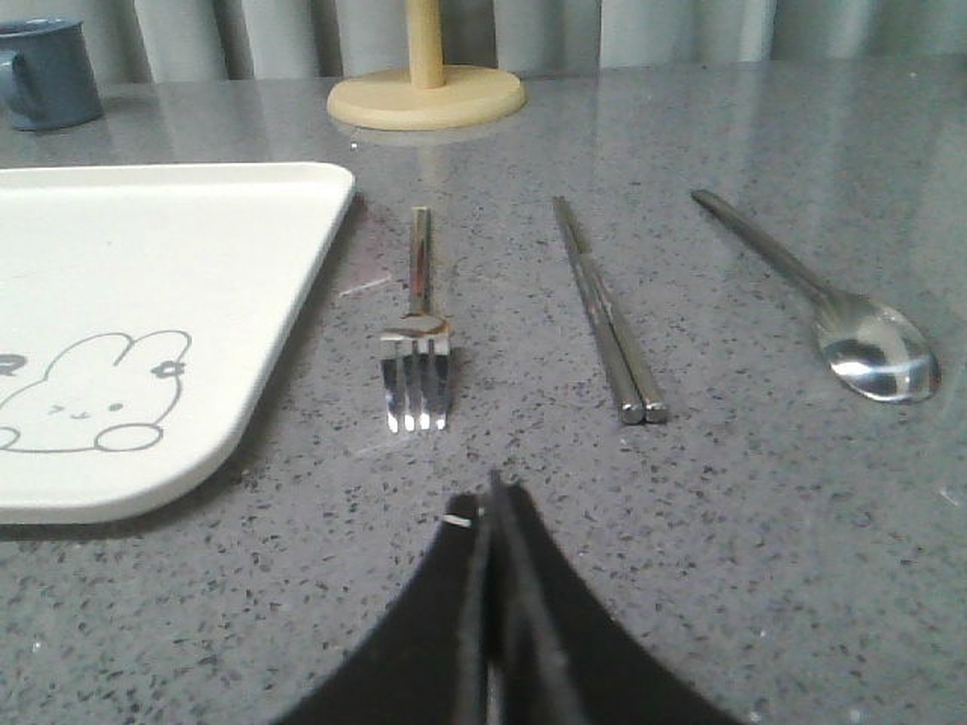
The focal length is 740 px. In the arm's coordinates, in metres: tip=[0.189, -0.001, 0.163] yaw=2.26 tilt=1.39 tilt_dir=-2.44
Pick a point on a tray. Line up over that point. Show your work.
Tray: pixel (156, 283)
Going straight down, the gripper lands: below the picture
Offset right in the picture ≈ -0.149 m
Offset up in the picture ≈ 0.207 m
Picture right, in the arm's axes = (cos(yaw), sin(yaw)) = (cos(2.26), sin(2.26)) = (-0.636, 0.772)
Picture up, in the arm's axes = (-sin(yaw), cos(yaw)) = (-0.772, -0.636)
Move = offset right × picture right + offset up × picture up = -0.149 × (-0.636, 0.772) + 0.207 × (-0.772, -0.636) = (-0.065, -0.247) m
Goal = tip + move = (0.189, -0.001) + (-0.065, -0.247) = (0.124, -0.248) m
Length of the move = √((-0.065)² + (-0.247)²) = 0.255 m
Lined up to begin with (within 0.02 m)? 0.255 ≥ 0.02, so no
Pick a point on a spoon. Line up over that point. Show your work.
Spoon: pixel (871, 346)
Going straight down, the gripper lands: below the picture
Offset right in the picture ≈ 0.124 m
Offset up in the picture ≈ 0.133 m
Picture right, in the arm's axes = (cos(yaw), sin(yaw)) = (cos(2.26), sin(2.26)) = (-0.636, 0.772)
Picture up, in the arm's axes = (-sin(yaw), cos(yaw)) = (-0.772, -0.636)
Move = offset right × picture right + offset up × picture up = 0.124 × (-0.636, 0.772) + 0.133 × (-0.772, -0.636) = (-0.182, 0.011) m
Goal = tip + move = (0.189, -0.001) + (-0.182, 0.011) = (0.007, 0.010) m
Length of the move = √((-0.182)² + 0.011²) = 0.182 m
Lined up to begin with (within 0.02 m)? 0.182 ≥ 0.02, so no
